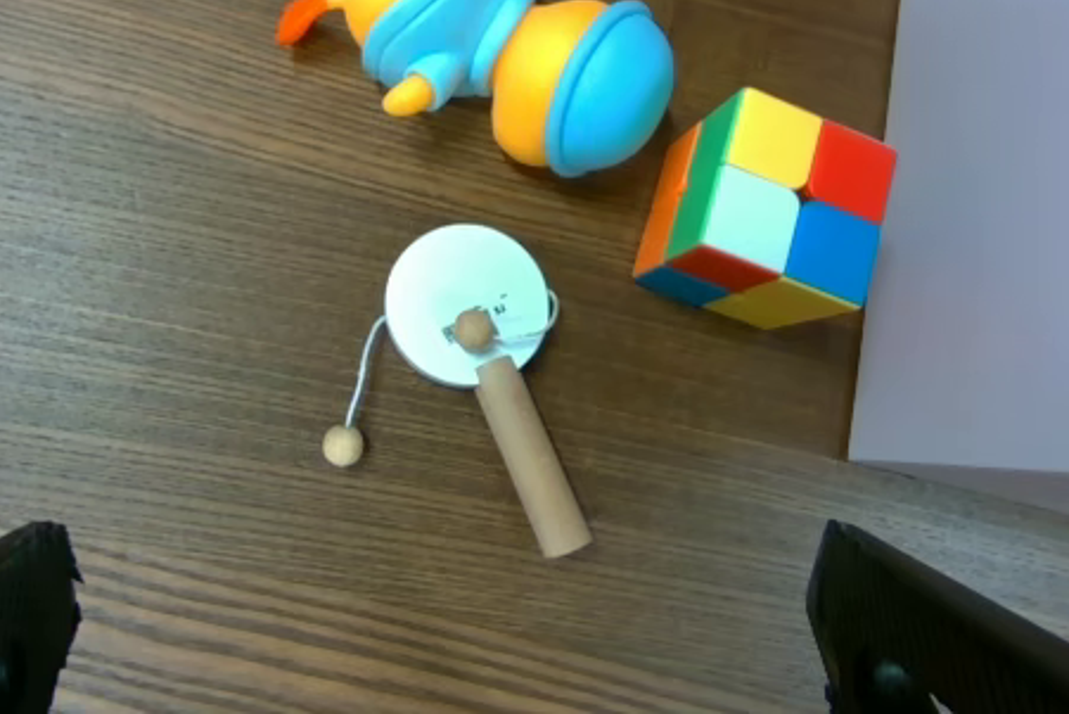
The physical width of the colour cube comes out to 6.5 cm.
